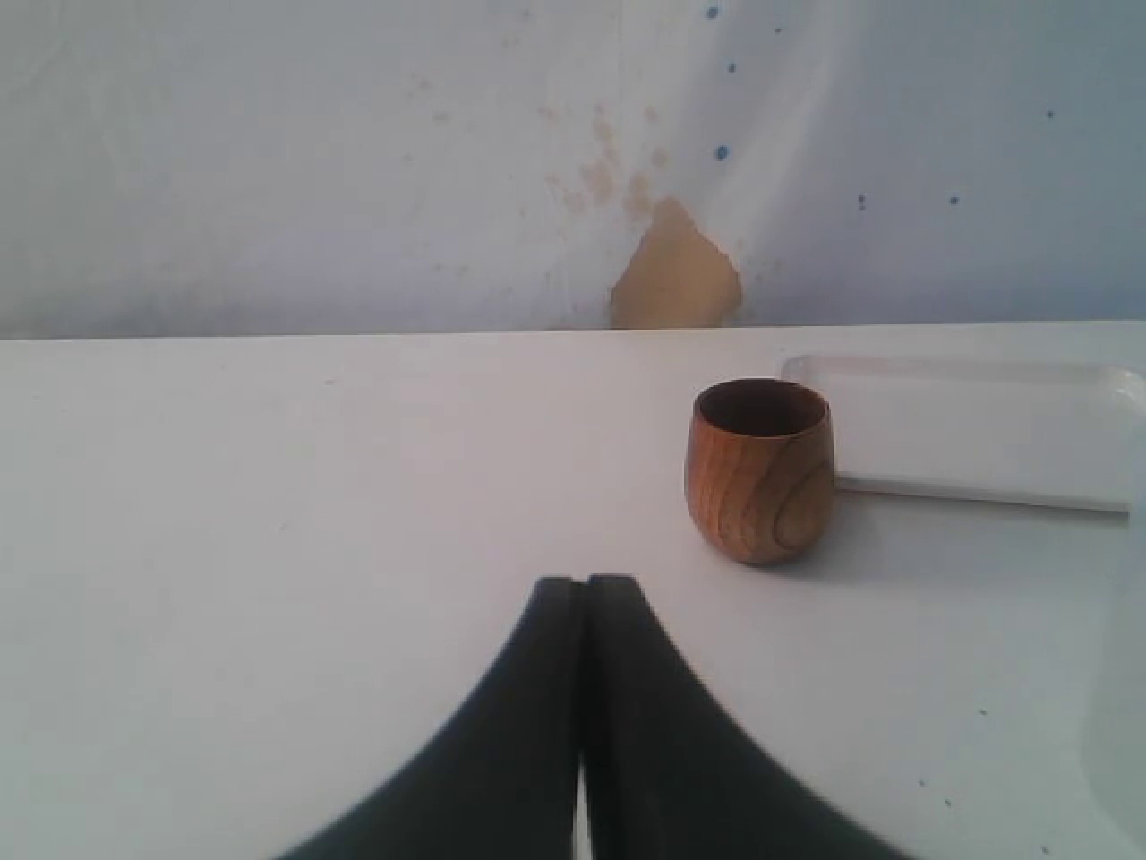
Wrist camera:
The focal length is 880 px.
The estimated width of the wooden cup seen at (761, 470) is 6.9 cm.
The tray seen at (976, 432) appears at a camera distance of 53.2 cm.
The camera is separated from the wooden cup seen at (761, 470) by 39.7 cm.
